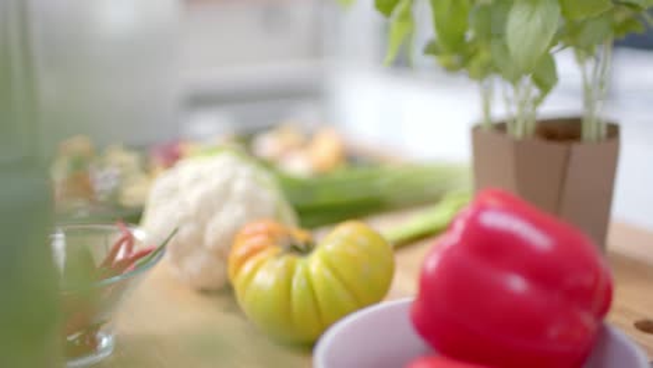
At its longest, the yellow heirloom tomato measures roughly 10.7 centimeters.
The width of the green celery stalk @ (427, 220) is 2.1 centimeters.
Of the yellow heirloom tomato and the green celery stalk @ (427, 220), the more remote from the camera is the green celery stalk.
Between the green basil leaf @ (546, 75) and the cauliflower floret @ (209, 212), the distance is 28.0 centimeters.
The scene depth at the cauliflower floret is 93.5 centimeters.
